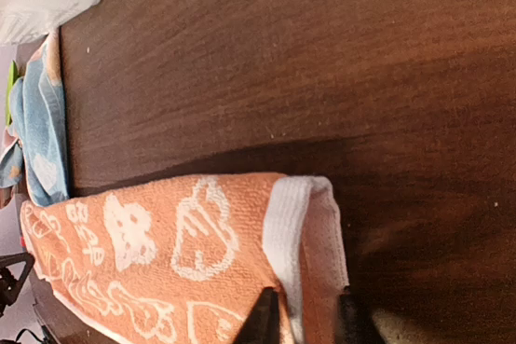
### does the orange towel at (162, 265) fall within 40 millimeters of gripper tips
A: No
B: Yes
A

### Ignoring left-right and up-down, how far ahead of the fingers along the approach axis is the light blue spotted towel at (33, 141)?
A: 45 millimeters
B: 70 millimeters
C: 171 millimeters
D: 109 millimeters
C

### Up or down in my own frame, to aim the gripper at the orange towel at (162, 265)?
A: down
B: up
A

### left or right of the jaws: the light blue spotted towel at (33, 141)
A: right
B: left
B

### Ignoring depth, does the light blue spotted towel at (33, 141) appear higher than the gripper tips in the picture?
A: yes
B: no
A

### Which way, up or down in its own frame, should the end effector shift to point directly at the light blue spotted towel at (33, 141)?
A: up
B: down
B

